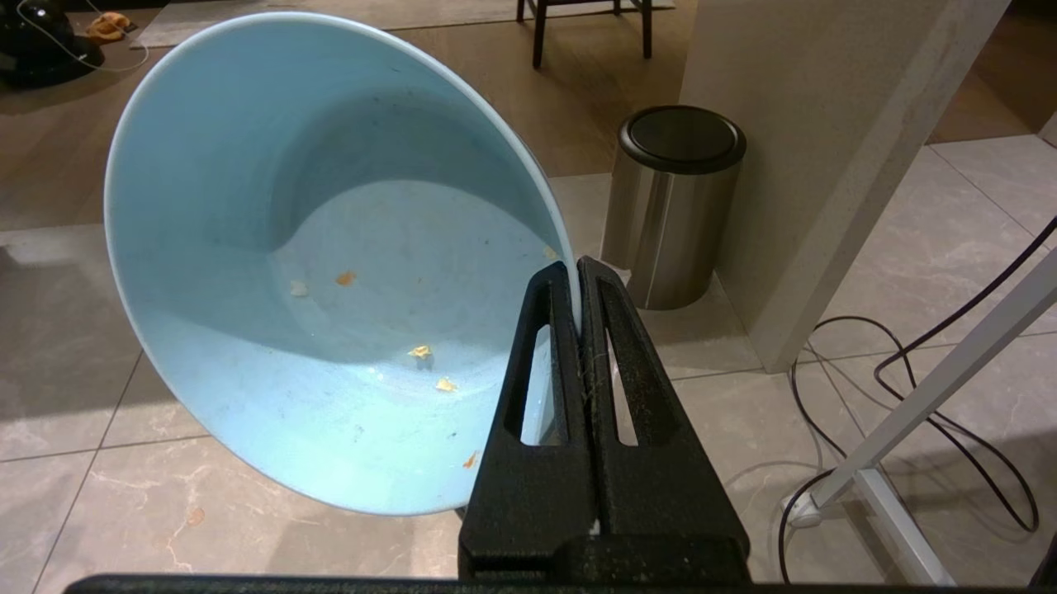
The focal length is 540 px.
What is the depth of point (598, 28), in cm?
194.7
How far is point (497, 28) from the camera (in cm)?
195.6
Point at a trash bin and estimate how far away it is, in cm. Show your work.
Location: (680, 153)
Opposite edges: (610, 191), (724, 222)
Size in pixels = sqrt((724 - 610)**2 + (222 - 191)**2) = 118 px
Real size ~ 19.5 cm
Depth = focal length * real size / size in pixels = 540 * 19.5 / 118 = 89.2 cm
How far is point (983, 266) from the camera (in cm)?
107.3
